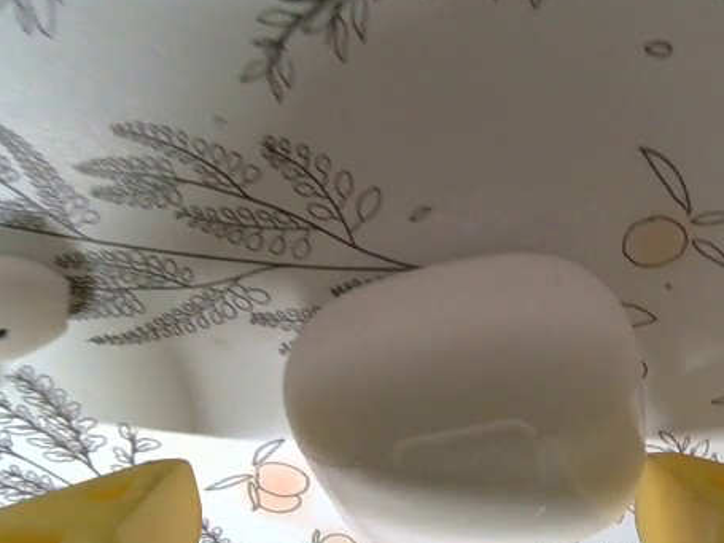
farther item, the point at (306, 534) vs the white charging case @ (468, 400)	The point at (306, 534)
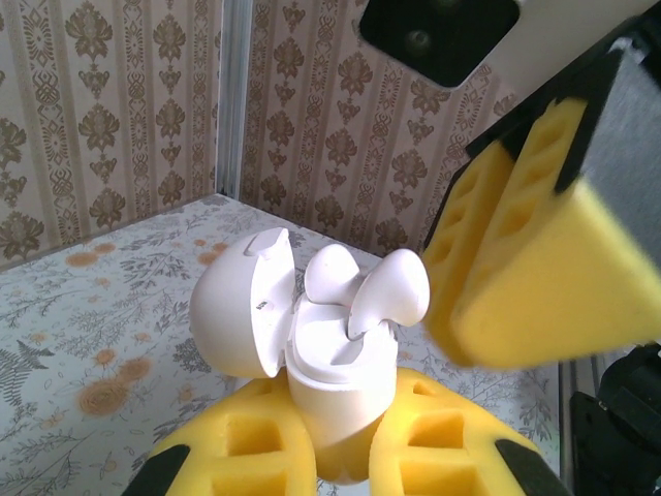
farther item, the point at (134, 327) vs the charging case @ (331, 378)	The point at (134, 327)
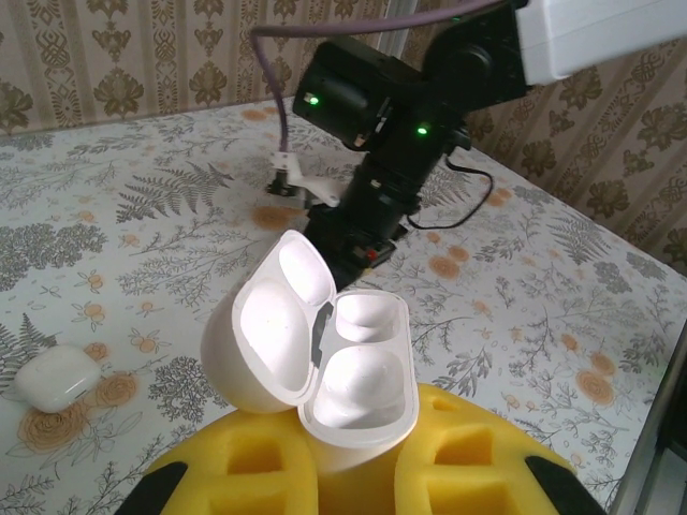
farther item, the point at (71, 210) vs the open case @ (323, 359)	The point at (71, 210)
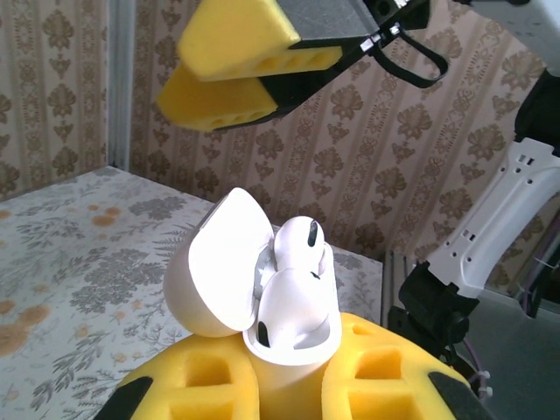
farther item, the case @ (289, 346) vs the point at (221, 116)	The point at (221, 116)
